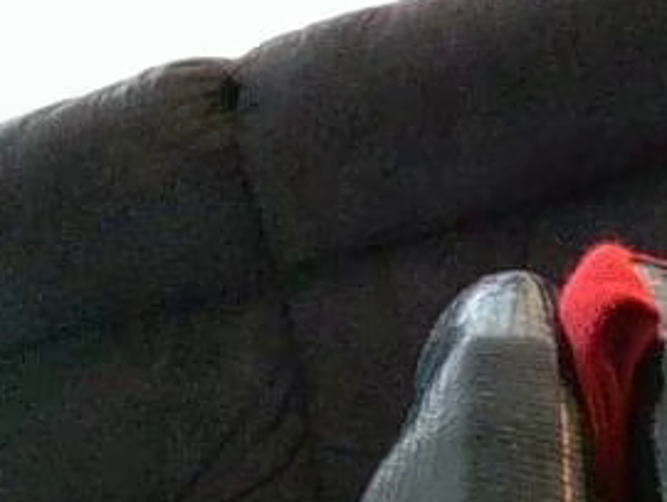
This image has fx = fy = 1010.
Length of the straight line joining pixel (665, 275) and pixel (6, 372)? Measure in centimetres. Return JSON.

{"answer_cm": 87.1}

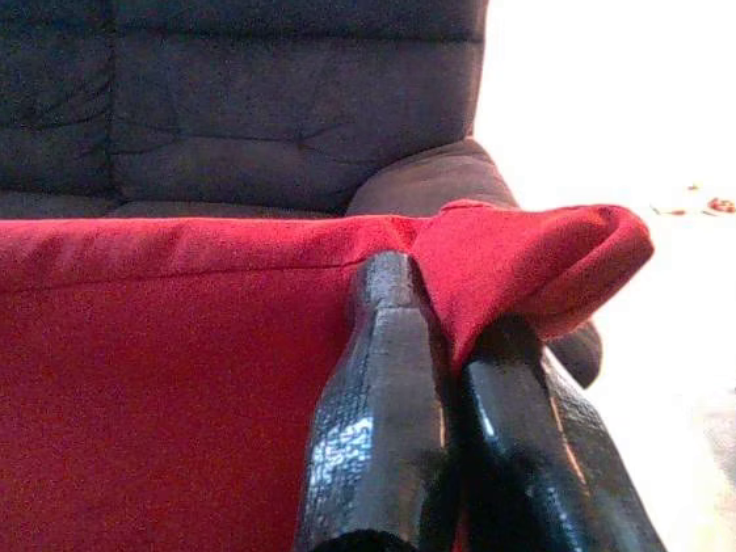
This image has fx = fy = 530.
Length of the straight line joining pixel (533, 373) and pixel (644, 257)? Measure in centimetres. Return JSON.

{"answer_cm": 2.2}

